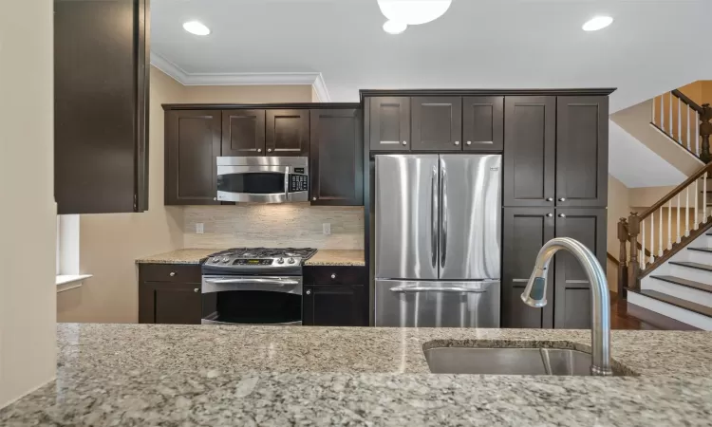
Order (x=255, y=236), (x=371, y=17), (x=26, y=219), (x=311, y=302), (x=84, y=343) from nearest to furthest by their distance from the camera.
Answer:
(x=26, y=219)
(x=84, y=343)
(x=371, y=17)
(x=311, y=302)
(x=255, y=236)

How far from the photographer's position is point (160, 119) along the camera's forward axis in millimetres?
3162

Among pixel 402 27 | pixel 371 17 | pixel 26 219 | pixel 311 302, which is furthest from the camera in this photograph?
pixel 311 302

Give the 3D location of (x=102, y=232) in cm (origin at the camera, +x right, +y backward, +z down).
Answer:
(-183, -250, 13)

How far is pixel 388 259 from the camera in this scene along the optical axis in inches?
107

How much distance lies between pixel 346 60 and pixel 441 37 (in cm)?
85

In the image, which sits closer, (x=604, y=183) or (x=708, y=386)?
(x=708, y=386)

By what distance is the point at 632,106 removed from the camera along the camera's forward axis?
4.72m

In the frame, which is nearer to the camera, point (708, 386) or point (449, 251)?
point (708, 386)

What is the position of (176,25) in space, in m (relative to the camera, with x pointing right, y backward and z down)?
(-1.29, -2.49, -1.36)

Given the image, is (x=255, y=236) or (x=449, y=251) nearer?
(x=449, y=251)

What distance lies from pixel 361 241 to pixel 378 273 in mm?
803

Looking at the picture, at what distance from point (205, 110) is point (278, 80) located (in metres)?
0.75

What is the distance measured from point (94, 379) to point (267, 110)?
2954mm

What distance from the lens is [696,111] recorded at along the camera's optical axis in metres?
5.19

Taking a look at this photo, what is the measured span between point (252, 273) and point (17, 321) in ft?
7.97

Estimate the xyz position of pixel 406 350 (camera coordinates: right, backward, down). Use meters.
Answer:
(0.13, -0.92, 0.36)

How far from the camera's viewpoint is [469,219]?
2.67 metres

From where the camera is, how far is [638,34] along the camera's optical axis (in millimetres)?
2574

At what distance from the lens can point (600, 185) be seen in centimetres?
280

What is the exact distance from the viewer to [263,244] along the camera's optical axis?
3.55 meters

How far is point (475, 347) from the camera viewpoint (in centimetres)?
104

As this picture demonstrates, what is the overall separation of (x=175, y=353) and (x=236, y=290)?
203 centimetres
